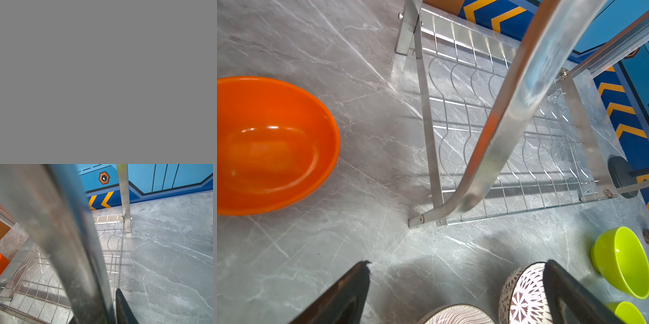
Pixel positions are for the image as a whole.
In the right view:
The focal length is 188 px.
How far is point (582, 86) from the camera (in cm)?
61.6
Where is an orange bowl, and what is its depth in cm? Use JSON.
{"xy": [262, 145], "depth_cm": 17.5}
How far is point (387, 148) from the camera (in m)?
0.253
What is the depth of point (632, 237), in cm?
37.9
